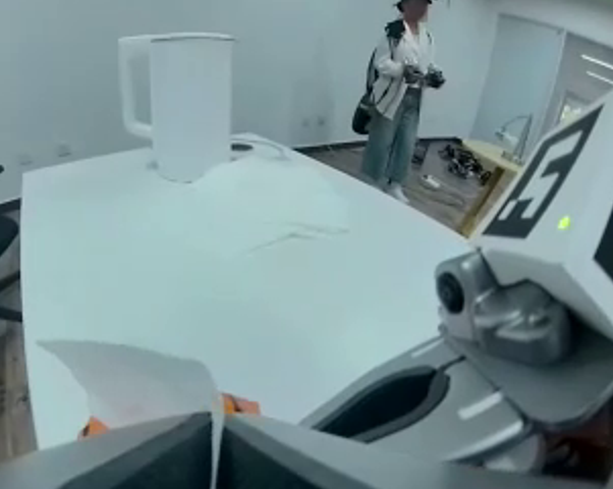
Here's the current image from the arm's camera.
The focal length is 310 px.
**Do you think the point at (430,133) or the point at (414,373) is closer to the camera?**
point at (414,373)

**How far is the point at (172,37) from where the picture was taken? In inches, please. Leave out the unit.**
14.5

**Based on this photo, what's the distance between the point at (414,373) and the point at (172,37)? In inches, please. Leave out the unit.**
19.1

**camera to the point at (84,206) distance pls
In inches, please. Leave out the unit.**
14.6

